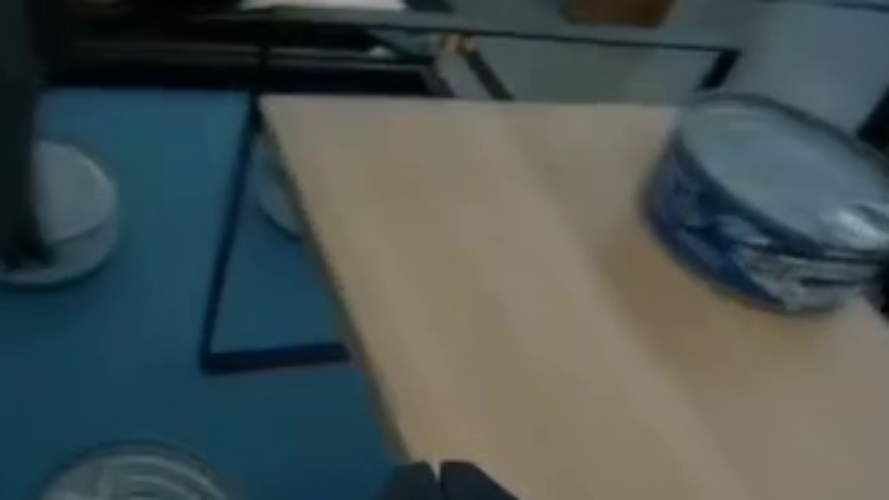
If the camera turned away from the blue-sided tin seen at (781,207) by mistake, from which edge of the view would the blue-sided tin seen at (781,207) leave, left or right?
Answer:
Right
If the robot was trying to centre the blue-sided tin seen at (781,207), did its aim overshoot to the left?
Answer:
Yes
